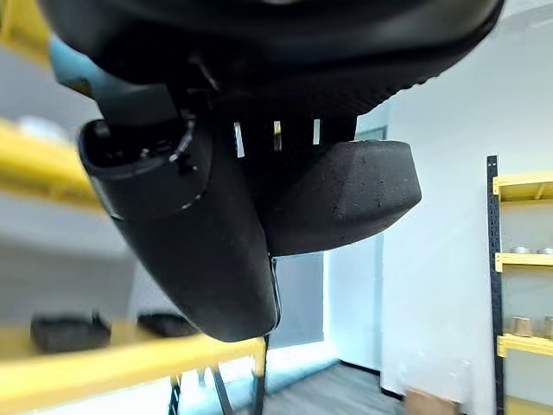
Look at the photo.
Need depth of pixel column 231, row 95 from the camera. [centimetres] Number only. 6.1
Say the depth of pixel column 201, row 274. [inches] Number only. 3.7
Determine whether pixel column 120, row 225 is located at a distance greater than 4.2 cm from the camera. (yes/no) yes
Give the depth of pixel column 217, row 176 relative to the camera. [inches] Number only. 2.9
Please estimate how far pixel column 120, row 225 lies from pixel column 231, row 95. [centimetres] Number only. 4.8
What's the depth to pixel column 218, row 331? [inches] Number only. 4.8
